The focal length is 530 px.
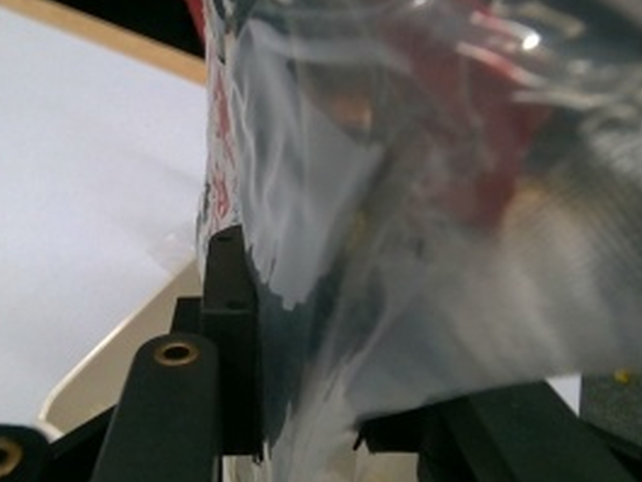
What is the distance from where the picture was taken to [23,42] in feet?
1.573

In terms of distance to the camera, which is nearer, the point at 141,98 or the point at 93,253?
the point at 93,253

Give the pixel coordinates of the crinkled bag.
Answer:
[463,182]

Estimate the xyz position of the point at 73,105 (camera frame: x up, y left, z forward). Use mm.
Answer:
(117, 212, 427)

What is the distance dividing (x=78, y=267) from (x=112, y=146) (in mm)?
129

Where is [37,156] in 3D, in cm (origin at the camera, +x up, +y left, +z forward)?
(6.5, 21.6, 37.5)

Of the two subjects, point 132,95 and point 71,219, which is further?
point 132,95

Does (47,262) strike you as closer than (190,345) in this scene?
No

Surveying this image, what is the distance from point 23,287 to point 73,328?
45 mm

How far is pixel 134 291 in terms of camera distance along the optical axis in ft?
1.028

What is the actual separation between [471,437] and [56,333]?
0.901 ft

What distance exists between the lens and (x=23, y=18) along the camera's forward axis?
511mm

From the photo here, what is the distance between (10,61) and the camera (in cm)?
45.1

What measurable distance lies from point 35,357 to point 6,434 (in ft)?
0.806

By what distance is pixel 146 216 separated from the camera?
35.9 centimetres

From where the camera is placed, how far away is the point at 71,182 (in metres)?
0.364

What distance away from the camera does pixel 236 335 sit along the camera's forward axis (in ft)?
0.260

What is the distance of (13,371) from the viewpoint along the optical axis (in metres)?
0.259
